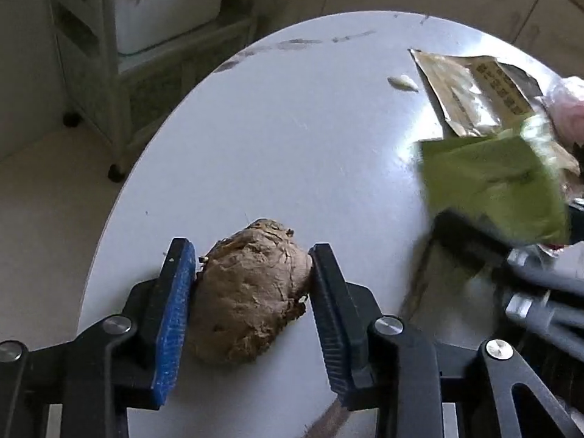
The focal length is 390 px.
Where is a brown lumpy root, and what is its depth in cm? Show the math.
Pixel: (252, 280)
Edge pixels: (196, 283), (303, 302)
Span in pixels = sqrt((303 - 196)**2 + (302 - 283)**2) = 109 px
Real span ~ 3.2 cm
Depth = focal length * real span / span in pixels = 390 * 3.2 / 109 = 11.4 cm
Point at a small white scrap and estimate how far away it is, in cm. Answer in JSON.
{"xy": [401, 82], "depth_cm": 23.9}
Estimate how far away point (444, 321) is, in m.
0.137
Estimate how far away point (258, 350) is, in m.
0.104
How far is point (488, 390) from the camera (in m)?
0.055
